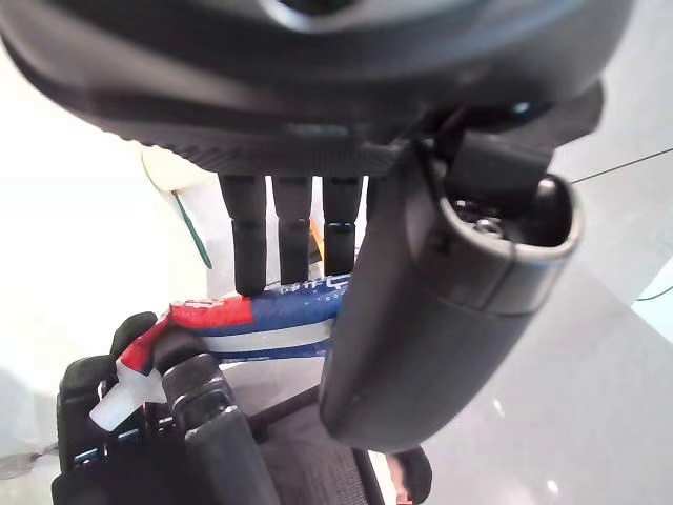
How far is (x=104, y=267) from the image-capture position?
1.339ft

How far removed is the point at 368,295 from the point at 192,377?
74 mm

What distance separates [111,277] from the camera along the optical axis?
400 millimetres

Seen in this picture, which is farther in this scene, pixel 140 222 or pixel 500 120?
pixel 140 222

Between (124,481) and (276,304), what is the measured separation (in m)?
0.100

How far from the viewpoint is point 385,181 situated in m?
0.065

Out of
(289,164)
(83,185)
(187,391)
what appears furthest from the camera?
(83,185)

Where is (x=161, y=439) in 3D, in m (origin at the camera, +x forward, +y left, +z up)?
(0.147, 0.081, -0.081)

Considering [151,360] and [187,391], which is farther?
[151,360]

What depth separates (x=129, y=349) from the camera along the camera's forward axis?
0.133 m

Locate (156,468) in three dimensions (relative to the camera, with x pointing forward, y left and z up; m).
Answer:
(0.136, 0.078, -0.088)

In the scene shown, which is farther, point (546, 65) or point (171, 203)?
point (171, 203)

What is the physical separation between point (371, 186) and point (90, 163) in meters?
0.493

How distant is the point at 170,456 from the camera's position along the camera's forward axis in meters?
0.141

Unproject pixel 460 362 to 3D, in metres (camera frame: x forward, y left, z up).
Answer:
(0.067, -0.026, -0.021)

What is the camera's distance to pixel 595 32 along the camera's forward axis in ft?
0.124

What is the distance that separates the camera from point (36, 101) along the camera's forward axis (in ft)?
1.177

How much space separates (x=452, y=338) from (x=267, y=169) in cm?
5.4

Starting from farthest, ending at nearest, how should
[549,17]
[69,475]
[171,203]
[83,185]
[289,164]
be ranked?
[171,203] > [83,185] > [69,475] > [289,164] > [549,17]

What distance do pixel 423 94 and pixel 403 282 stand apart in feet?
0.104

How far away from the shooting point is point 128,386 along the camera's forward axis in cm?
13.2

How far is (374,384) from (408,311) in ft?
0.082

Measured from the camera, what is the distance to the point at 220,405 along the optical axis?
0.334 ft
